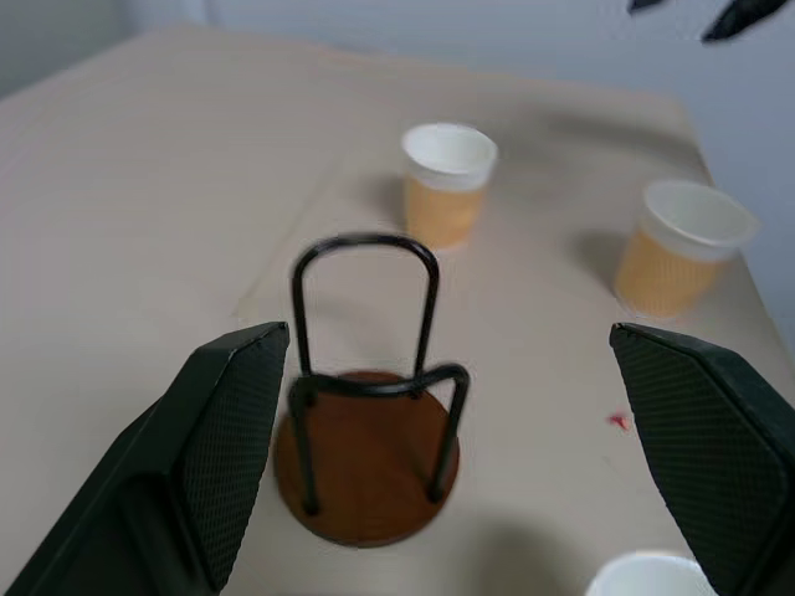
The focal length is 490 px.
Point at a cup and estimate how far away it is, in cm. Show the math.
Position in the image: (451, 158)
Opposite edges: (449, 124), (454, 245)
Apparent size = √((454 - 449)² + (245 - 124)²) = 121 px
True size ≈ 9.7 cm
Distance = focal length · true size / apparent size = 490 · 9.7 / 121 = 39.3 cm
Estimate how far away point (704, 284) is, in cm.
34.3
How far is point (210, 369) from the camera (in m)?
0.073
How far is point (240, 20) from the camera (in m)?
0.856
